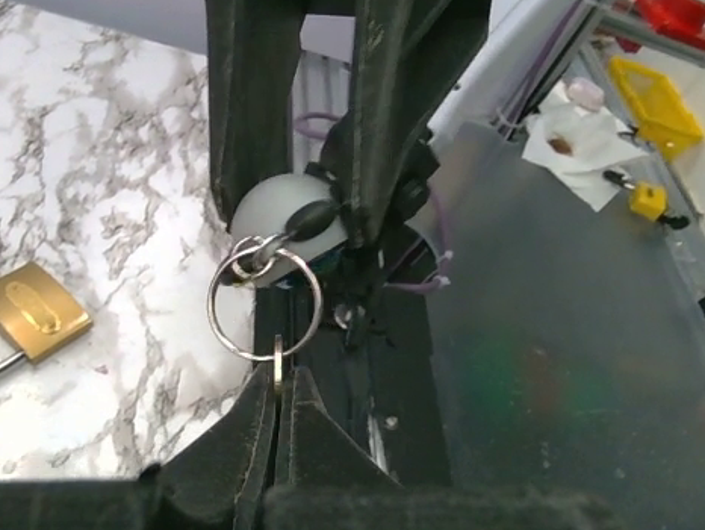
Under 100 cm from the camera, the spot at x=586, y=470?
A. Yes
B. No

A.

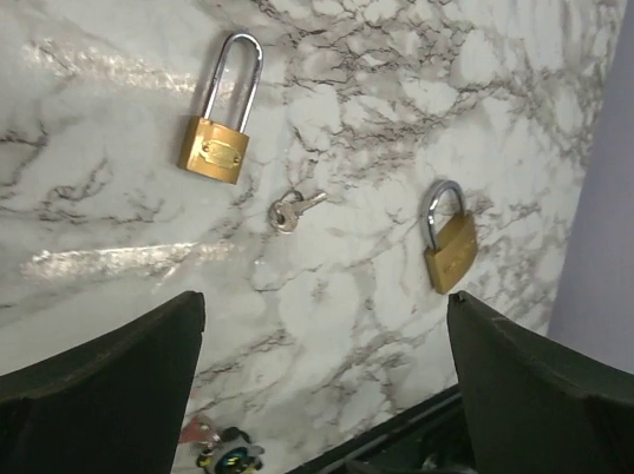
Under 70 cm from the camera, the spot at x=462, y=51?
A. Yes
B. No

A.

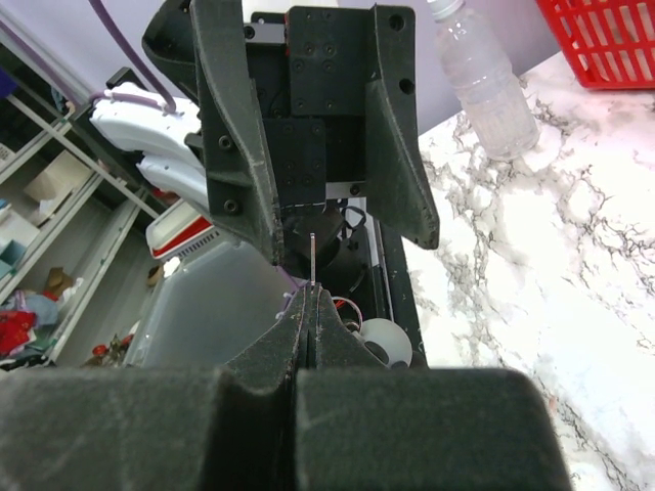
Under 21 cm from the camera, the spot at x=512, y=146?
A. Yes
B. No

B.

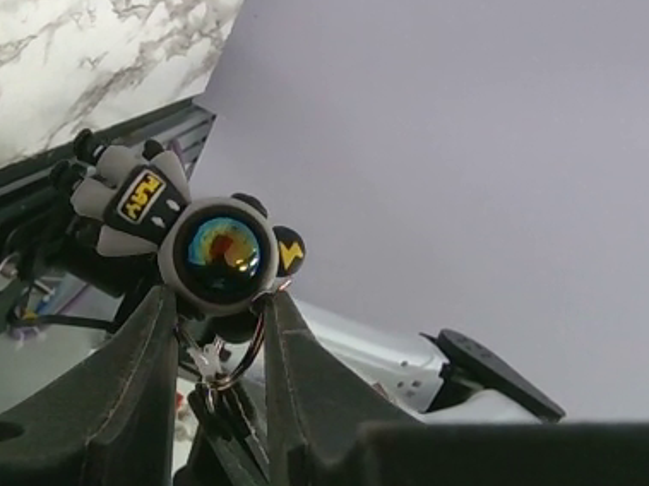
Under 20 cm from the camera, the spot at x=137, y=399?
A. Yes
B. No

A.

